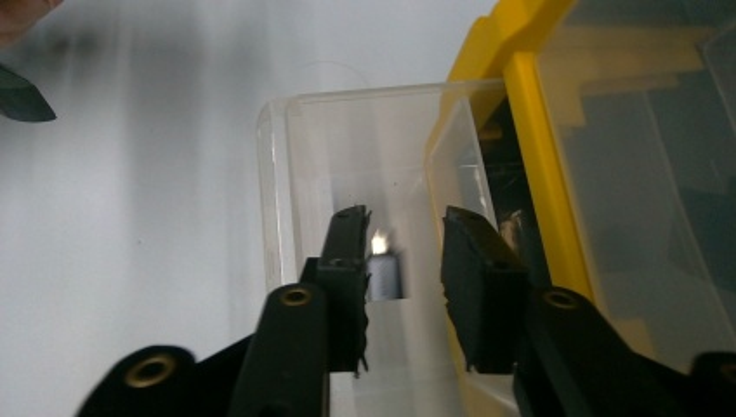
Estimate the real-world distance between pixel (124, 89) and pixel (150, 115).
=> 0.027 m
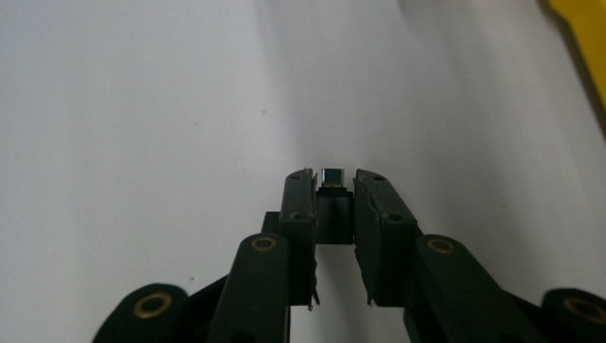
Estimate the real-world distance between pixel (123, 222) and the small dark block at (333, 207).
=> 0.091 m
